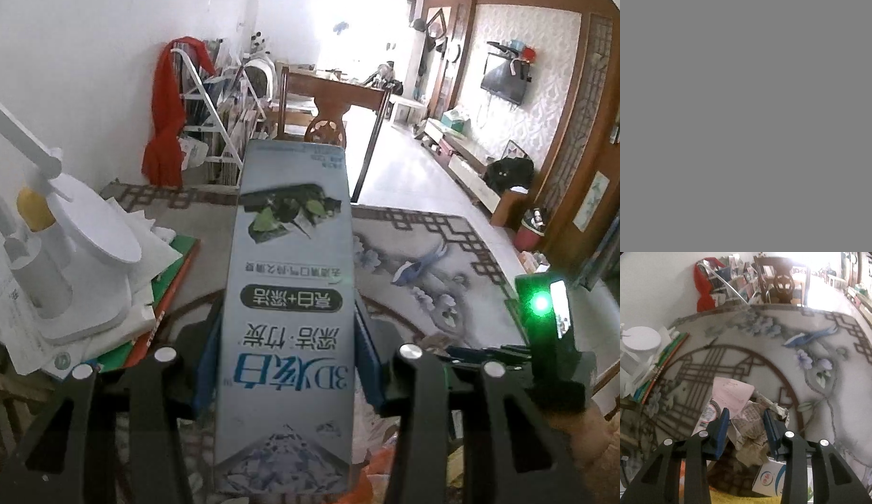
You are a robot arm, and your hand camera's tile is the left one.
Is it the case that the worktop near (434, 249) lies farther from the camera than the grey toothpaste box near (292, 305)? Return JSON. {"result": true}
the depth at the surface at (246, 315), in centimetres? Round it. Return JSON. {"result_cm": 10}
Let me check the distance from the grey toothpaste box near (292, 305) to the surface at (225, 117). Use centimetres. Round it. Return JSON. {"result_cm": 110}
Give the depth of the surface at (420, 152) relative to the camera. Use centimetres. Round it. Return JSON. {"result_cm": 335}
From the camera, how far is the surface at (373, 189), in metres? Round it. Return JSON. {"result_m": 2.35}
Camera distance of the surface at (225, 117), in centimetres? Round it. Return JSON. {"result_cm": 101}
